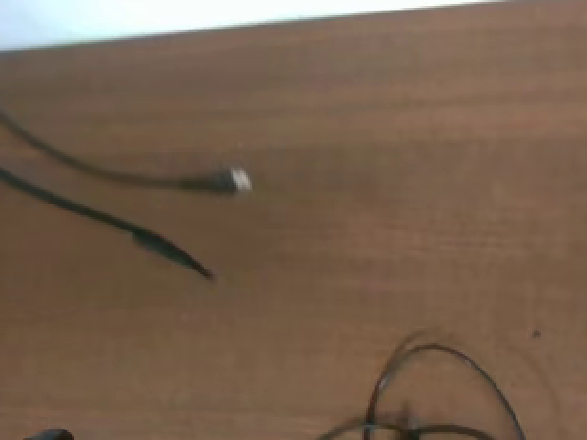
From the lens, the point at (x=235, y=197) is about 54.9 centimeters away.
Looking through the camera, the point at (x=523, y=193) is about 44.9 centimeters away.
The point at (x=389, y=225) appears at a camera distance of 47.9 centimeters.
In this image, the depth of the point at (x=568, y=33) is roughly 50.0 centimeters.
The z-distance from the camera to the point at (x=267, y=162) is 55.5 centimeters.
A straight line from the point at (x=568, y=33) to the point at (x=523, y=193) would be 15.9 centimeters long.
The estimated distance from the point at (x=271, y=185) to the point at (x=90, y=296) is 18.1 centimeters.
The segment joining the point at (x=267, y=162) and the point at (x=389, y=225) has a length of 13.4 centimeters.
